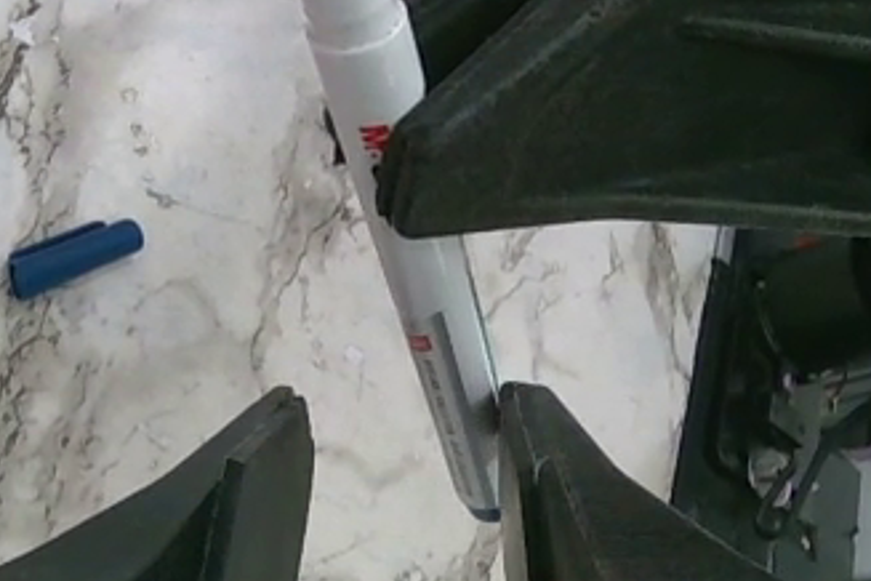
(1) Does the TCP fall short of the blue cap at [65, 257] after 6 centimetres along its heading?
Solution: Yes.
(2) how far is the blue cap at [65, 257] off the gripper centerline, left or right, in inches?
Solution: 4 inches left.
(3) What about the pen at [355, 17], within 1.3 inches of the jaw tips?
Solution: No.
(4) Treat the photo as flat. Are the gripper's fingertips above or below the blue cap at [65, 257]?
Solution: Below.
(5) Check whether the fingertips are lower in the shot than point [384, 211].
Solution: Yes.
